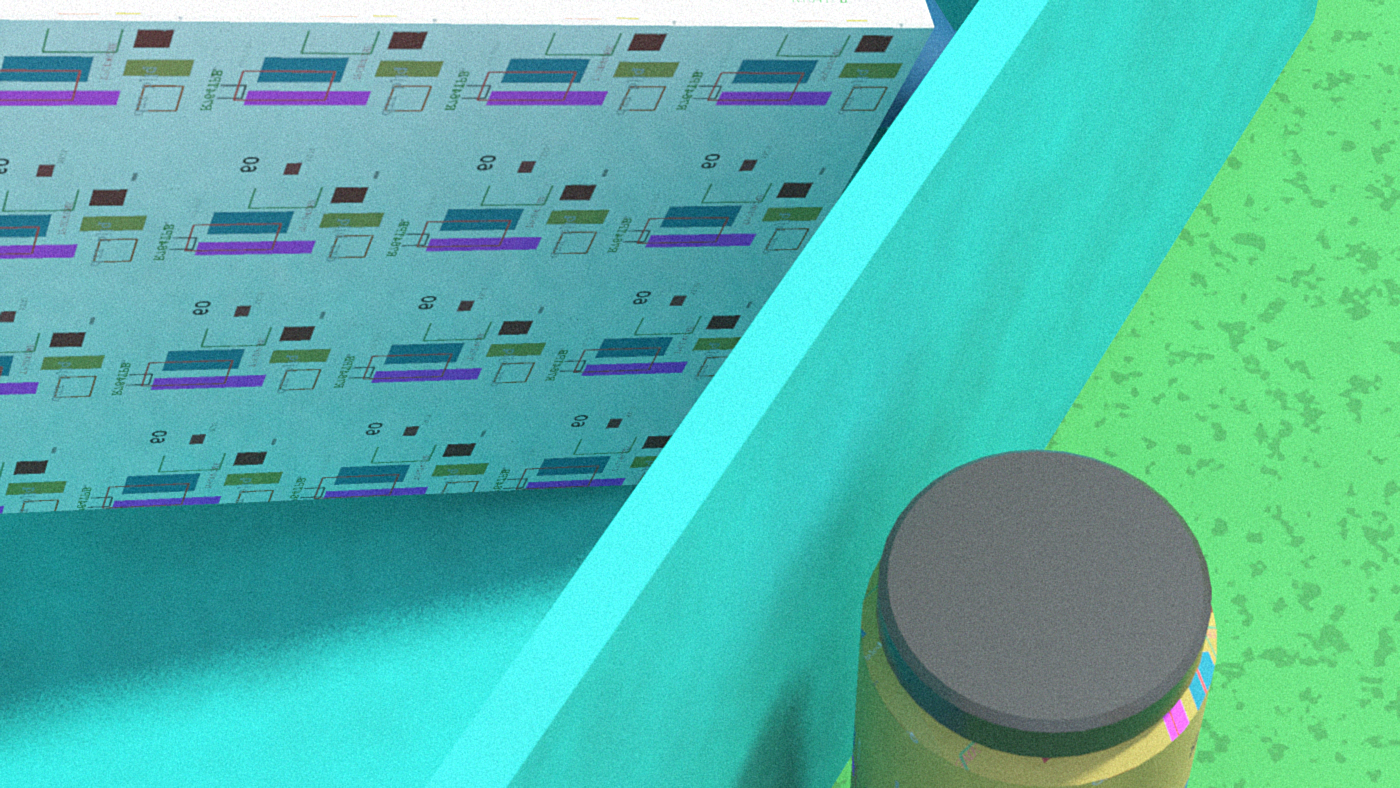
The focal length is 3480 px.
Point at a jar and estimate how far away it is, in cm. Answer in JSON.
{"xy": [1034, 633], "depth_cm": 74.9}
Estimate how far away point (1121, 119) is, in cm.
87.5
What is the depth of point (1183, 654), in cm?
74.5
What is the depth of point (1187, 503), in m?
0.952
